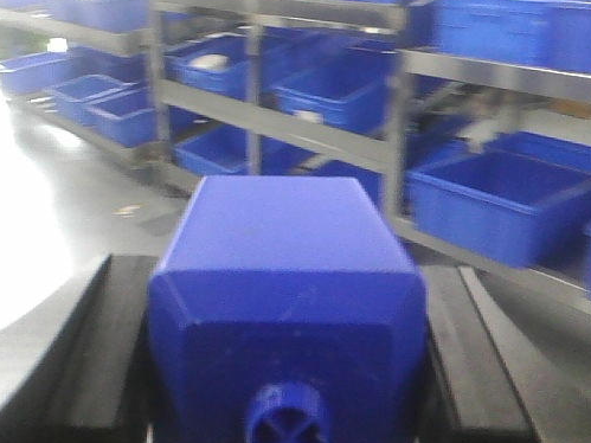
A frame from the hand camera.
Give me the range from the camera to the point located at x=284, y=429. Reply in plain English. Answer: Roughly 8.5 centimeters.
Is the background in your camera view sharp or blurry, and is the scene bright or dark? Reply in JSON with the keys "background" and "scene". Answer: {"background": "blurry", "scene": "bright"}
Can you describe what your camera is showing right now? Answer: A blue, angular part with a round opening at its lower end fills the near foreground between dark pieces, with blurry metal shelves of blue bins standing behind it on a shiny grey floor.
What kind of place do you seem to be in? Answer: A storage area with shelving
